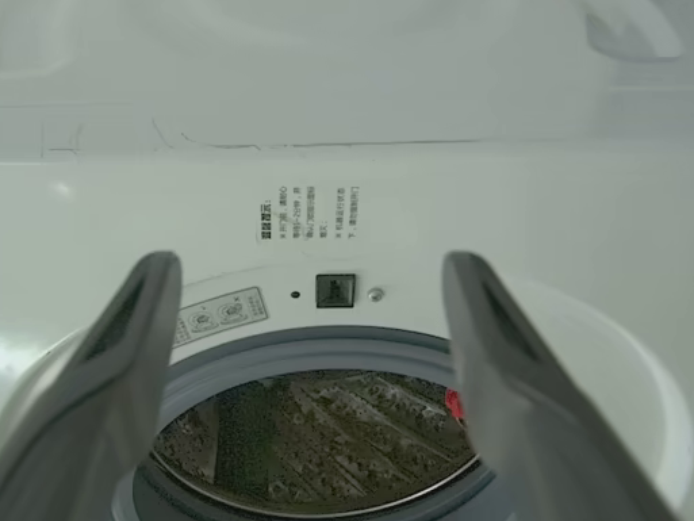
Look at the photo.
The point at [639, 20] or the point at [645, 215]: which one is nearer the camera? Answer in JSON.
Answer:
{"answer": "point at [645, 215]"}
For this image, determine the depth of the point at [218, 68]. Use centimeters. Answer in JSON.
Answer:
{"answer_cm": 36.4}
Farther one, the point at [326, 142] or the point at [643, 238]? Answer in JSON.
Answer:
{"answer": "point at [643, 238]"}
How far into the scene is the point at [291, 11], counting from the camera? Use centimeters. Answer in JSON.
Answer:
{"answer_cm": 45.1}
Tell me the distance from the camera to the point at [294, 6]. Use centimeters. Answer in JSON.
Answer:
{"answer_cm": 46.2}
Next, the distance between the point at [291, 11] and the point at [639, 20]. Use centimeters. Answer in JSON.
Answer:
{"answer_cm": 23.3}
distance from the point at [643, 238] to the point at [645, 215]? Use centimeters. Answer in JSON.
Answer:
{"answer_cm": 1.5}
